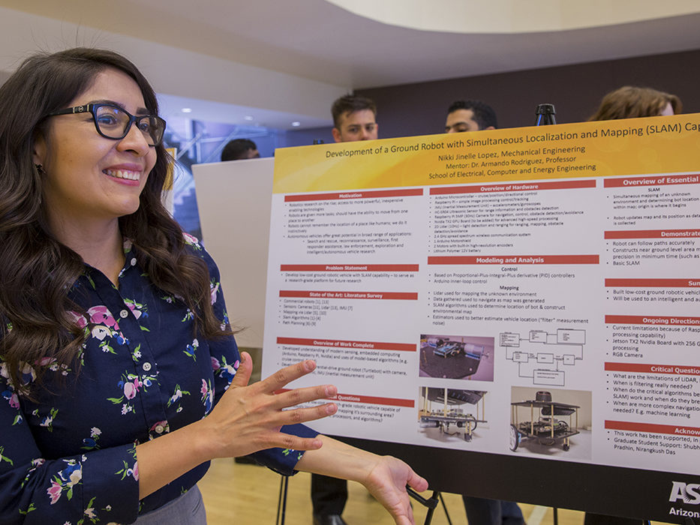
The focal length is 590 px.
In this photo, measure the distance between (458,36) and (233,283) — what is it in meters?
5.34

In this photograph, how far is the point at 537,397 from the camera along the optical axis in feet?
4.37

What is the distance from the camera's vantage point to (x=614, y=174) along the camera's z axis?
1.33 meters

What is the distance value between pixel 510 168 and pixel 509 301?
0.31 meters

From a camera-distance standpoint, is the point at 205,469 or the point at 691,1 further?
the point at 691,1

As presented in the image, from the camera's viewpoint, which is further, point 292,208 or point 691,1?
point 691,1

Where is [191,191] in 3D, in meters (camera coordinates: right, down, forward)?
(-2.16, -0.97, 8.06)

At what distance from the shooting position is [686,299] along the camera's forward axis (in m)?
1.25

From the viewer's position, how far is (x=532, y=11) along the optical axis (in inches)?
257

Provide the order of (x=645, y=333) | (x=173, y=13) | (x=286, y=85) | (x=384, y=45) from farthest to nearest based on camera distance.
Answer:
1. (x=286, y=85)
2. (x=384, y=45)
3. (x=173, y=13)
4. (x=645, y=333)

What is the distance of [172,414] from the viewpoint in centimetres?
117

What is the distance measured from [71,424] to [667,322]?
1192 mm

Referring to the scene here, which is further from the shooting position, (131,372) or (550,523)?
(550,523)

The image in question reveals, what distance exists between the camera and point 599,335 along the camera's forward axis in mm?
1303

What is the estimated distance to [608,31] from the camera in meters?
6.53

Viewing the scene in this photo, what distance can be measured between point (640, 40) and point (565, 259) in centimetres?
674

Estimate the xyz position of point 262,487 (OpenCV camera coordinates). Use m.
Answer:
(-0.50, 1.29, 3.38)

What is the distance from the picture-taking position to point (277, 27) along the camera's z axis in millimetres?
6224

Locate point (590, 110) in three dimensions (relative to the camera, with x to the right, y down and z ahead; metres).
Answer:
(3.18, -2.01, 7.90)

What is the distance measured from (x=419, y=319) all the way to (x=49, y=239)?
2.72 ft

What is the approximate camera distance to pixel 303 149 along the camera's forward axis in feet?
5.40

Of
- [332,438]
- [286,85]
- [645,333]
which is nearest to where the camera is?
[645,333]

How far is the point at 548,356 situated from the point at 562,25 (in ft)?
20.2
